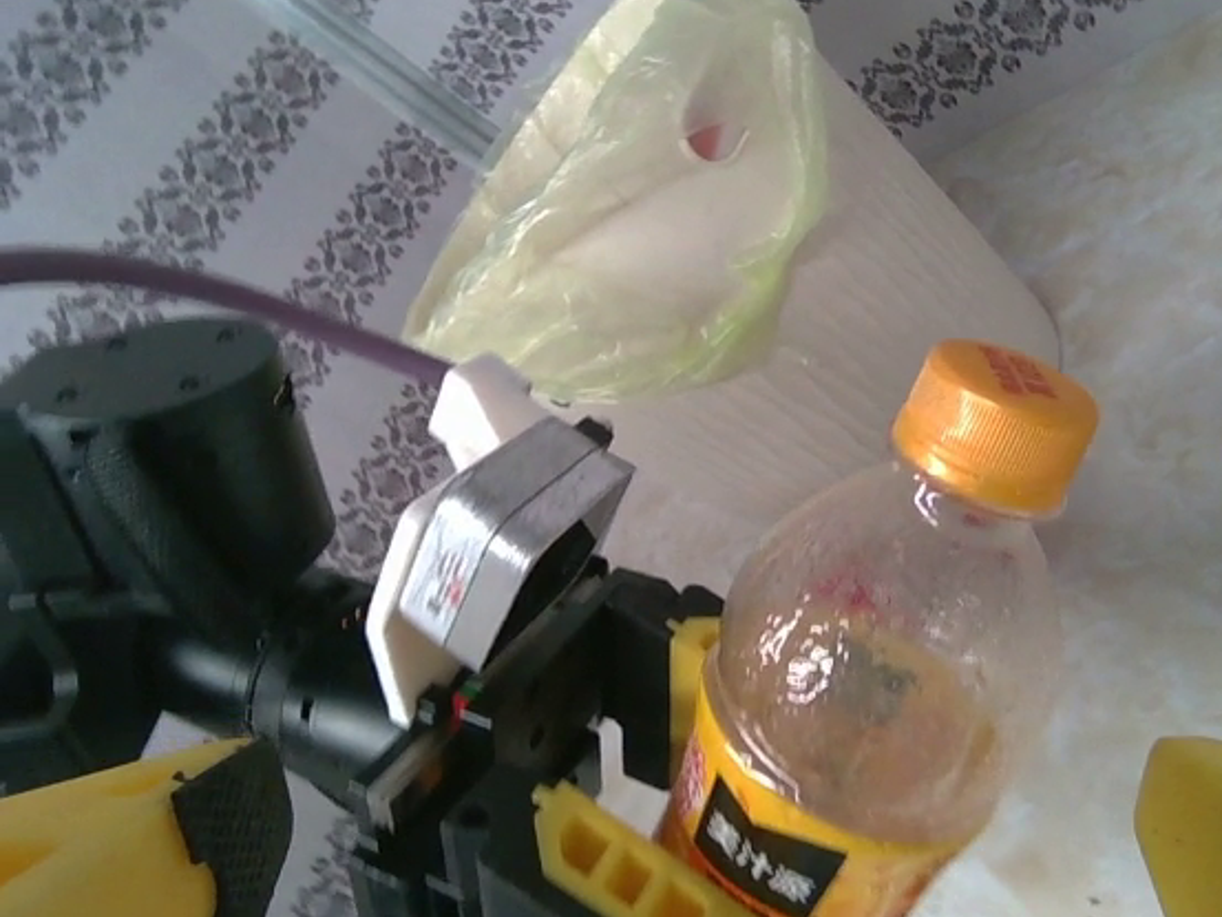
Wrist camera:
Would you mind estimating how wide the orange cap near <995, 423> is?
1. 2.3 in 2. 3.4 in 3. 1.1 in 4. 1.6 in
3.
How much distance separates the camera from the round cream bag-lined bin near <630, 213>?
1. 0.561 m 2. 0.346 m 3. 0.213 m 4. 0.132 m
2.
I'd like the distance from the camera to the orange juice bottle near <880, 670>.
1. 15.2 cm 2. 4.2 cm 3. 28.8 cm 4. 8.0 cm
1.
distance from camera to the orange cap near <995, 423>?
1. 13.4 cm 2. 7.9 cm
1.
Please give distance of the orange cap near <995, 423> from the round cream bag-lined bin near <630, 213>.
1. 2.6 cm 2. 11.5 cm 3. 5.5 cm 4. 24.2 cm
4.
